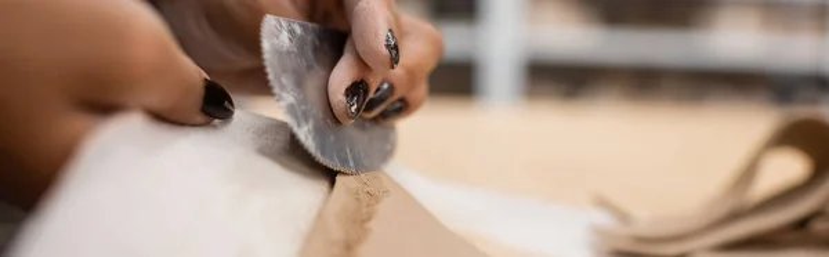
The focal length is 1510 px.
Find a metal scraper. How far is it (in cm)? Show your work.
Location: (310, 97)
Opposite edges: (270, 15), (364, 172)
Apparent span = sqrt((364 - 270)^2 + (172 - 15)^2) = 183 px
Real span: about 8.0 cm
Distance from the camera = focal length * real span / apparent span = 1510 * 8.0 / 183 = 66.0 cm
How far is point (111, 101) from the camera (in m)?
0.560
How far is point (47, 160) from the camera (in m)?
0.548
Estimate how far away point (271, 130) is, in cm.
65.1
